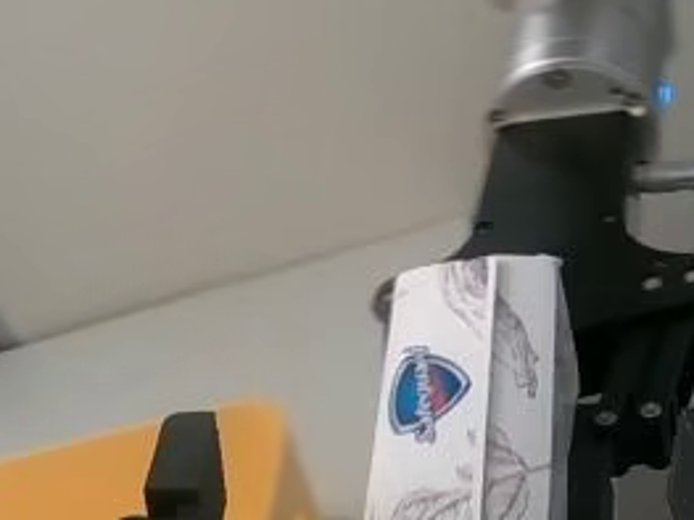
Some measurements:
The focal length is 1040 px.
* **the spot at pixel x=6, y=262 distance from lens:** 1.03 m
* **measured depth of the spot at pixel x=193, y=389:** 0.87 m
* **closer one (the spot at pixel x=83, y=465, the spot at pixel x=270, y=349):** the spot at pixel x=83, y=465
